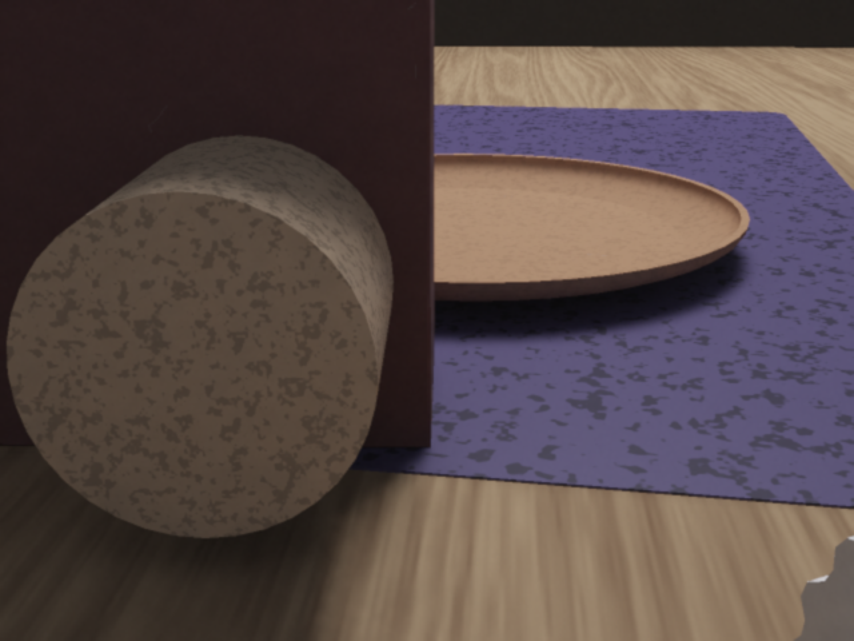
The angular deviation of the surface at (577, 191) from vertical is 79 deg.
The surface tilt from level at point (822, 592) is 90 deg.
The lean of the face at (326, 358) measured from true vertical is 0 deg.
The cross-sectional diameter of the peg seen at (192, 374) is 4 cm.
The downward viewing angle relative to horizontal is 19 deg.
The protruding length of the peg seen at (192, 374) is 4 cm.
